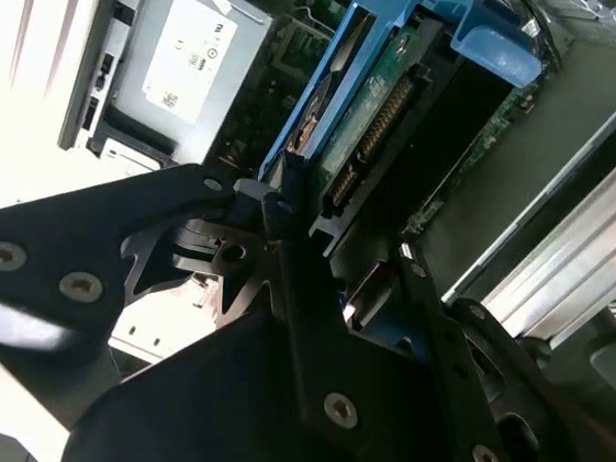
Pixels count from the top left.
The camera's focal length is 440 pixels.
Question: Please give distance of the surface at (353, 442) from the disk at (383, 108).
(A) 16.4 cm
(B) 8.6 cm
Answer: B

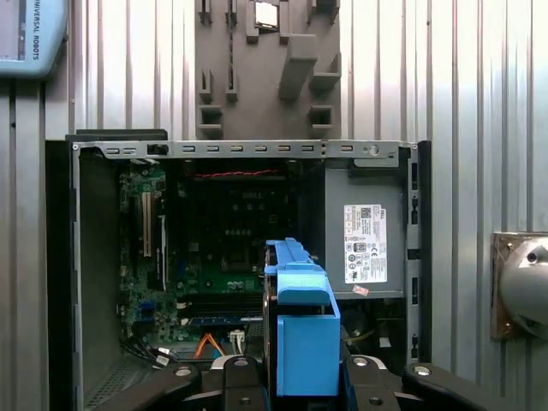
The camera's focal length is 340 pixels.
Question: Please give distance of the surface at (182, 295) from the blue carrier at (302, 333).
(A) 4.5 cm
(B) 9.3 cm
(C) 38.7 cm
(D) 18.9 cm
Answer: C

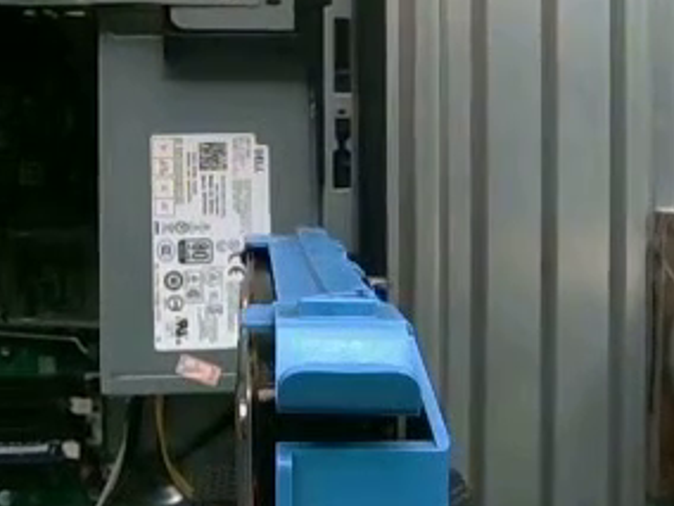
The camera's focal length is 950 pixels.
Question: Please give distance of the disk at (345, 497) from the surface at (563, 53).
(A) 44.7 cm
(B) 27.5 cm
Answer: A

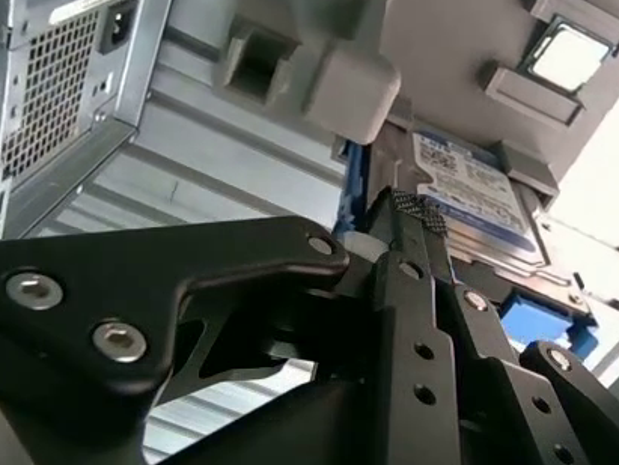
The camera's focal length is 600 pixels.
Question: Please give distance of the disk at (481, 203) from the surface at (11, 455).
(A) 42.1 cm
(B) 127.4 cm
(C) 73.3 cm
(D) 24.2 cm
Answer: D

